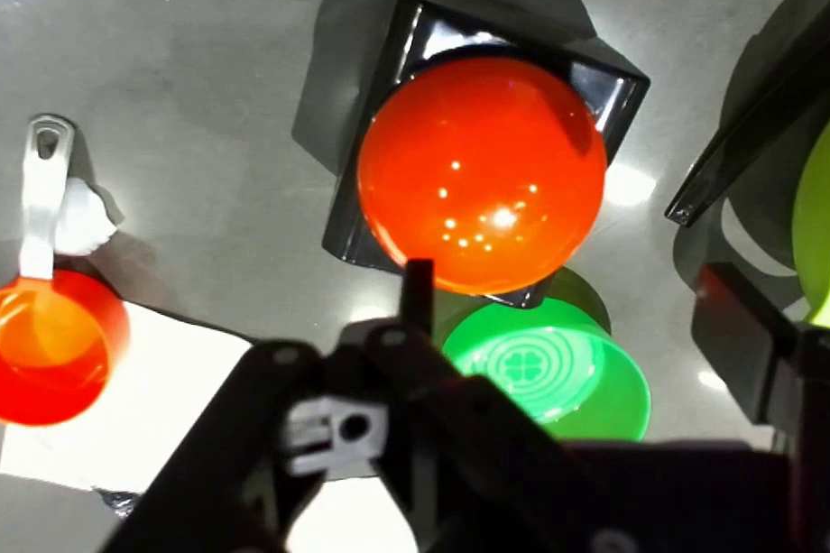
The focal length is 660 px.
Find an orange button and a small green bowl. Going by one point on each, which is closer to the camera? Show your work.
Orange button: at (481, 154), depth ~ 20.7 cm
Small green bowl: at (541, 348), depth ~ 37.9 cm
Comparison: 20.7 < 37.9
Answer: orange button
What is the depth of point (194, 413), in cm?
40.3
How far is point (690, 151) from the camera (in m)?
0.332
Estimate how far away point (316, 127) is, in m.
0.321
